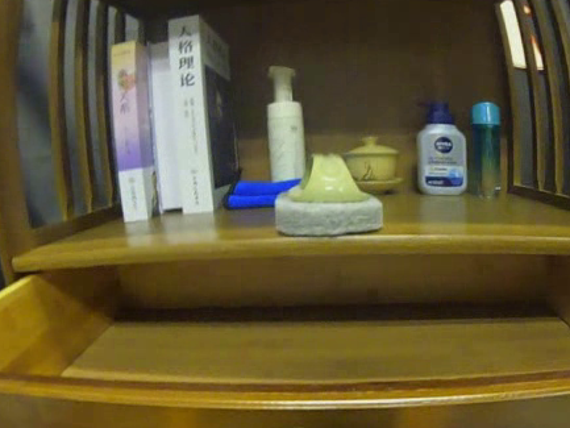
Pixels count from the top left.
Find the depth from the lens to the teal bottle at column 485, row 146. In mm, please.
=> 500 millimetres
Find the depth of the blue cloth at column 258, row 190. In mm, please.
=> 464 millimetres
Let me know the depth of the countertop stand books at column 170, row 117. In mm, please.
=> 458 millimetres
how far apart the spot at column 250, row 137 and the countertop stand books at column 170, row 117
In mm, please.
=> 175 millimetres
